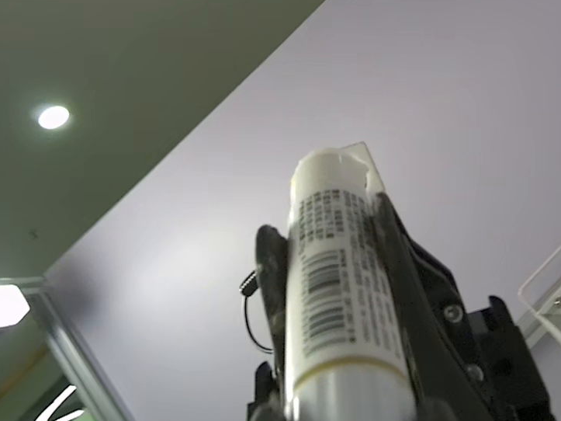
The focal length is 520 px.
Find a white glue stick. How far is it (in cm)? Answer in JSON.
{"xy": [349, 393], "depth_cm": 8.5}
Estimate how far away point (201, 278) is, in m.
0.802
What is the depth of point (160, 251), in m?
0.820
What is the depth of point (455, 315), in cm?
18.0
